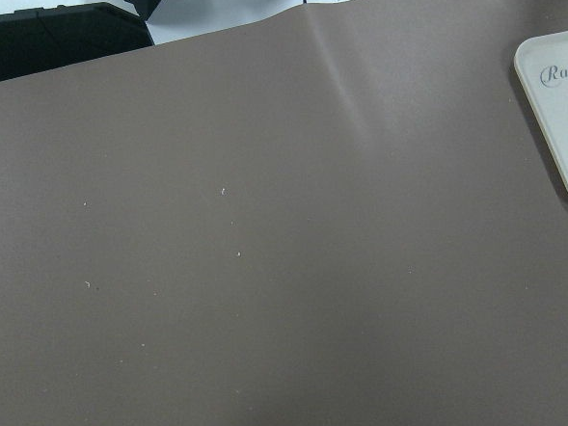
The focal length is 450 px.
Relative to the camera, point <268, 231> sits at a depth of 0.472 m.
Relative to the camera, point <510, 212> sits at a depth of 0.475 m.
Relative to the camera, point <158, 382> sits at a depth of 0.431 m.
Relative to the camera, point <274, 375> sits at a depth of 0.432 m.
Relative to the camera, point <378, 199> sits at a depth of 0.481 m.
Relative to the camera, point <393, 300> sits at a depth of 0.451 m.
